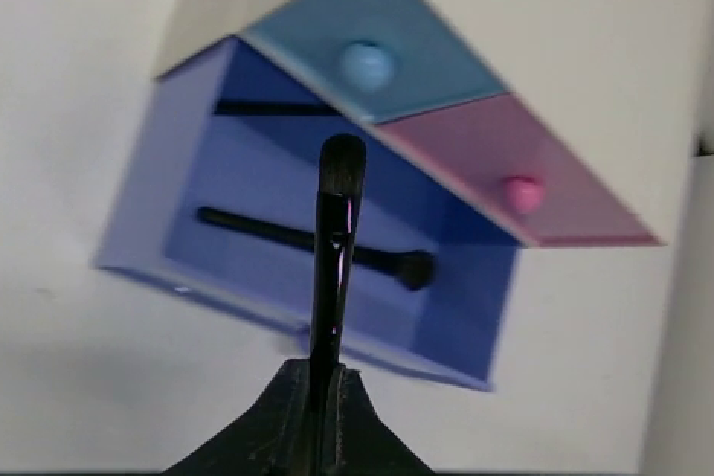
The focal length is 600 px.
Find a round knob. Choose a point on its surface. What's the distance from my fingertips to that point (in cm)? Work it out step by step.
Where the fingertips would meet: pixel (320, 379), depth ≈ 14.9 cm
Round knob: pixel (366, 63), depth ≈ 22.0 cm
Forward = object depth - fingertip depth = 22.0 - 14.9 = 7.1 cm
Right of the fingertips ≈ 1.4 cm
Down from the fingertips ≈ -10.8 cm
Distance = √(forward² + right² + down²) = √(7.1² + 1.4² + (-10.8)²) = 13.0 cm
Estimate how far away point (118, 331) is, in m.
0.286
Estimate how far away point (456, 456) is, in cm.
46.1
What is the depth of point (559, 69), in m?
0.239
